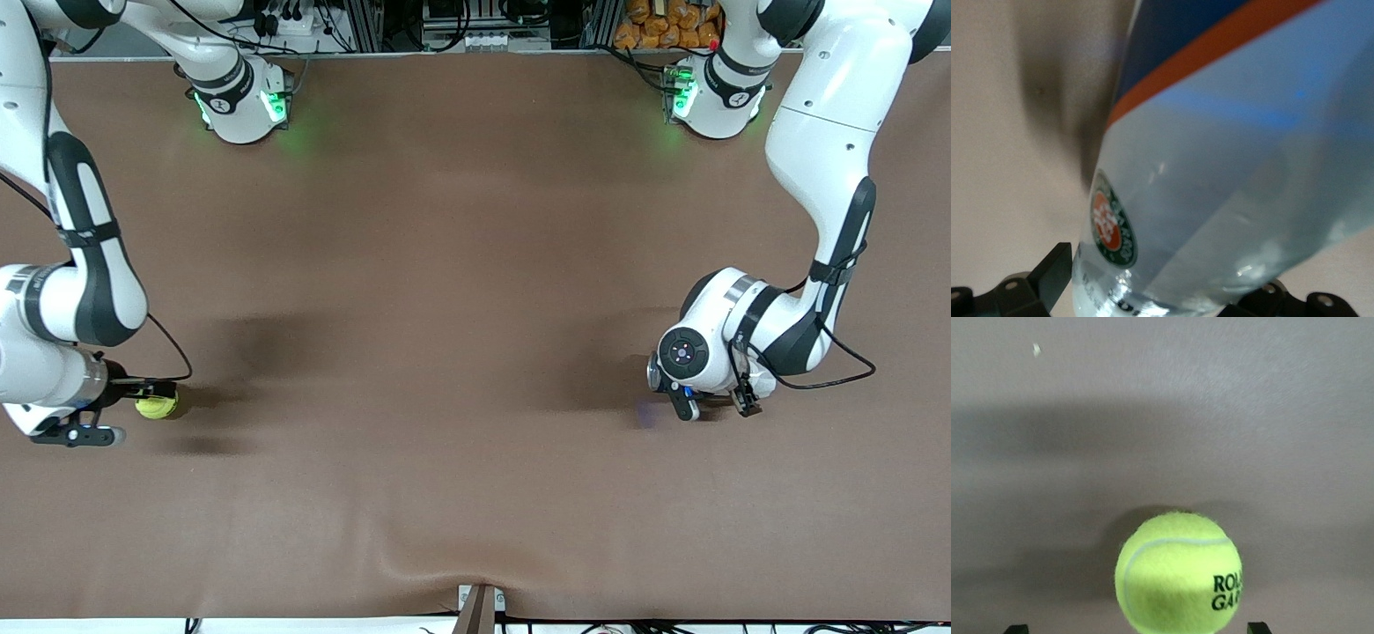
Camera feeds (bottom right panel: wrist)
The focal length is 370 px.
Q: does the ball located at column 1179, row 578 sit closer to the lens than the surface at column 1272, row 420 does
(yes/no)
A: yes
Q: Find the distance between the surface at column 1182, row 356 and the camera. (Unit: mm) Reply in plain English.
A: The z-distance from the camera to the surface at column 1182, row 356 is 206 mm.
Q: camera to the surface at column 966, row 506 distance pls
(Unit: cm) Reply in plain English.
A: The surface at column 966, row 506 is at a depth of 21.8 cm.
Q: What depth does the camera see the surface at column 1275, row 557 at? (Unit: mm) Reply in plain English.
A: The surface at column 1275, row 557 lies at roughly 227 mm from the camera.
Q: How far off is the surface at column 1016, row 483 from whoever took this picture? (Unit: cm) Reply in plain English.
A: The surface at column 1016, row 483 has a depth from the camera of 21.6 cm.
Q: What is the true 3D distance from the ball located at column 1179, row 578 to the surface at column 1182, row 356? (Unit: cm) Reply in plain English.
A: A straight line from the ball located at column 1179, row 578 to the surface at column 1182, row 356 would be 11.9 cm long.
